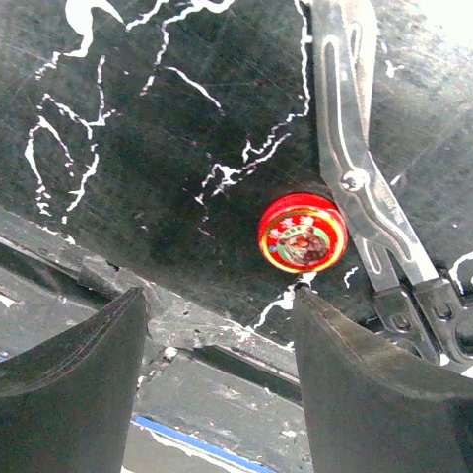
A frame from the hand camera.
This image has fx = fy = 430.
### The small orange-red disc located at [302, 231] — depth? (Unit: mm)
The depth is 125 millimetres.

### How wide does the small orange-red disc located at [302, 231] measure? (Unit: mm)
I'd put it at 26 millimetres.

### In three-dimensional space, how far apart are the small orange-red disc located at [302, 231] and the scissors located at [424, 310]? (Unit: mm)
That's roughly 56 millimetres.

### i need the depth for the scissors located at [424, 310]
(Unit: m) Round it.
Somewhere near 0.14 metres.

